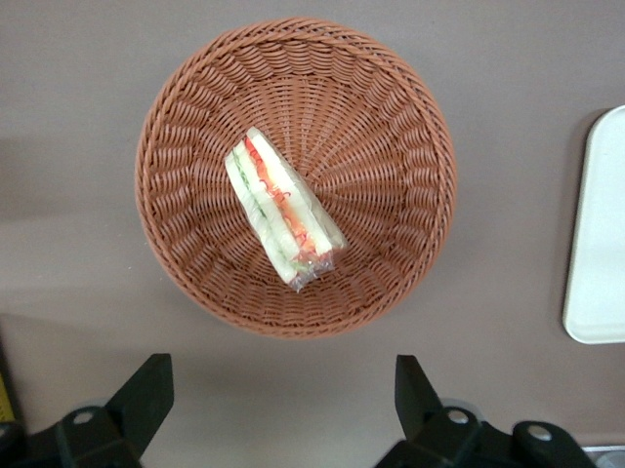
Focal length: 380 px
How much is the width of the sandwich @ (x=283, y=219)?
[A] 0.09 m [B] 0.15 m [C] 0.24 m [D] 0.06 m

[D] 0.06 m

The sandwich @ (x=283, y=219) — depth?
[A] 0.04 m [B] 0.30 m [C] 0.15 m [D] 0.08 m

[B] 0.30 m

